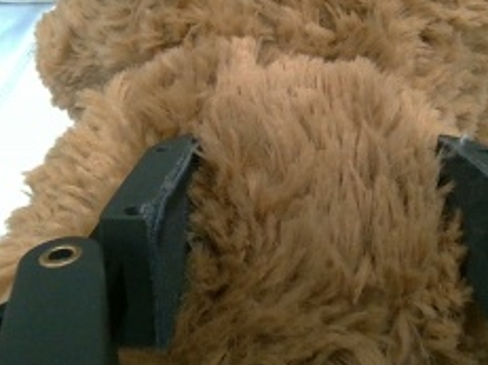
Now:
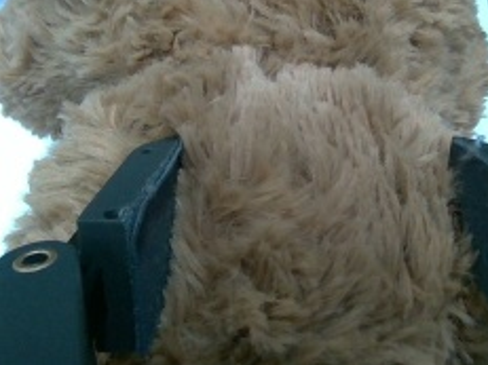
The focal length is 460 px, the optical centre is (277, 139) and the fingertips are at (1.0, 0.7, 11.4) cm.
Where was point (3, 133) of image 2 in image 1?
[38, 139]
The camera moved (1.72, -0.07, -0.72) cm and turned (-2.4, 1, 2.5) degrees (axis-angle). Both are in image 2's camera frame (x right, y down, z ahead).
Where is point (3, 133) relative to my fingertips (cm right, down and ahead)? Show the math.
Same point in image 1: (38, 139)
Lens distortion: small
Corrected for the turn = (38, 139) rotated by (2.4, -1, -2.5) degrees = (27, 130)
Parallax in x = 27 - 3 = 24 px
Pixels from centre = 27 - 277 = -250 px
Depth = (focal length · move right - pixels from centre · move ahead) / parallax = (460 · 1.72 - (-250) · (-0.72)) / 24 = (791.2 - 180) / 24 = 611.2 / 24 = 25.5 cm
Right of the camera = (x - centre x) · depth / focal length = (3 - 277) · 25.5 / 460 = -15.2 cm
Down from the camera = (y - centre y) · depth / focal length = (133 - 139) · 25.5 / 460 = -0.3 cm
Offset = (right, down, depth) - fingertips = (-15.2, -0.3, 25.5) - (1.0, 0.7, 11.4) = (-16.2, -1.0, 14.1) cm
Between the fingers? no
